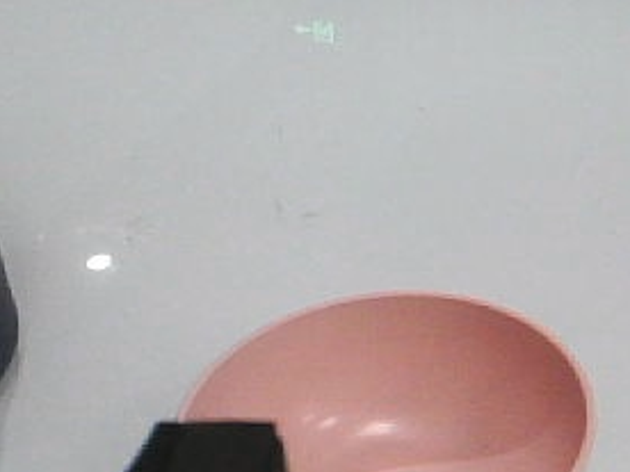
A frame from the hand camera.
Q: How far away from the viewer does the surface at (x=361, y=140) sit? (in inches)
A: 26 inches.
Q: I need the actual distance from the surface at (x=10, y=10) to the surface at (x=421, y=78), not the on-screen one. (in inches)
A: 14 inches.
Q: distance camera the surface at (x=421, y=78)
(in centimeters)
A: 73 centimeters.
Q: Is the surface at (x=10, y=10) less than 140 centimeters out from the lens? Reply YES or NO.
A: YES.
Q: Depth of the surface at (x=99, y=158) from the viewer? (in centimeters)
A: 68 centimeters.
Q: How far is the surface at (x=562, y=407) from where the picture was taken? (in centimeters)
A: 38 centimeters.
